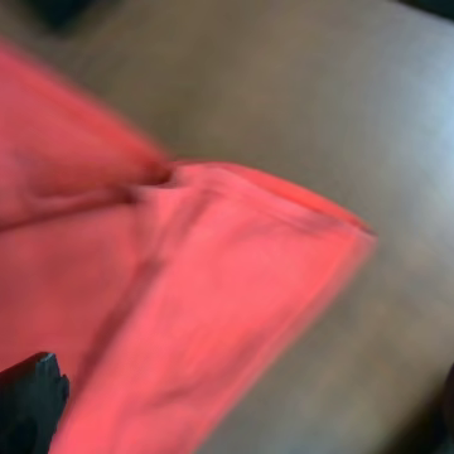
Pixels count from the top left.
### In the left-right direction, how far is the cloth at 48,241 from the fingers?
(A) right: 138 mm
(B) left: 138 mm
(B) left: 138 mm

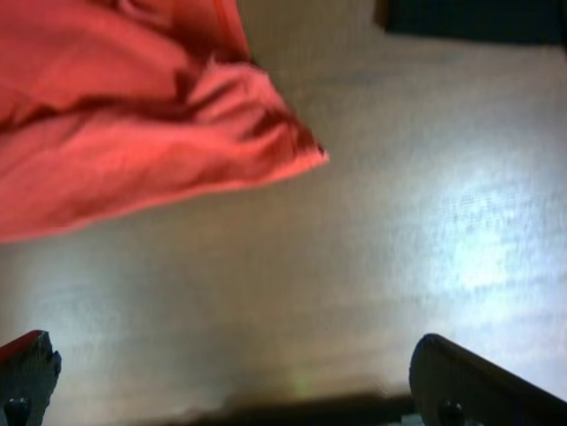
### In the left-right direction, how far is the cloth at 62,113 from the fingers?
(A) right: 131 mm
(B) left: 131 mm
(B) left: 131 mm

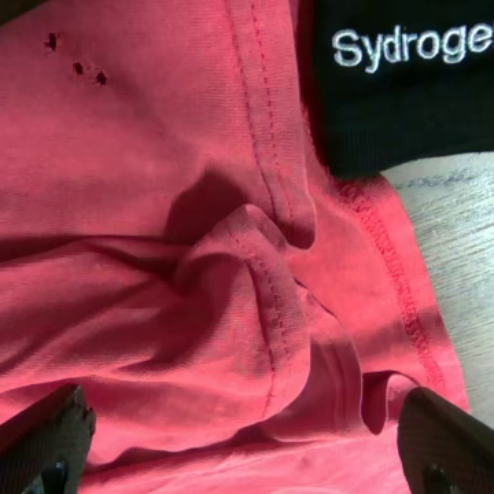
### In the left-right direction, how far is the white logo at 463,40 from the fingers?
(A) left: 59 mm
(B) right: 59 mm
(B) right: 59 mm

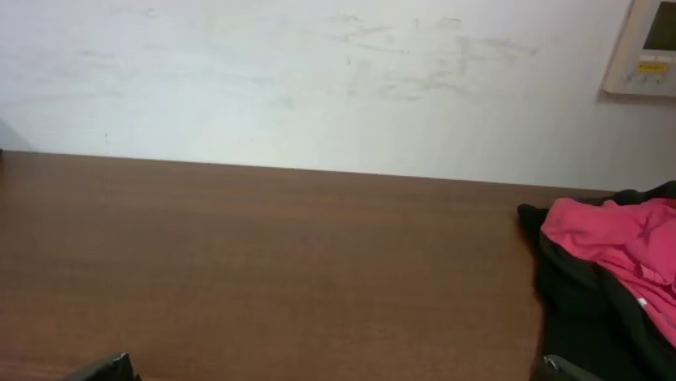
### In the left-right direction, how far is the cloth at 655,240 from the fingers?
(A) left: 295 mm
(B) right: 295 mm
(B) right: 295 mm

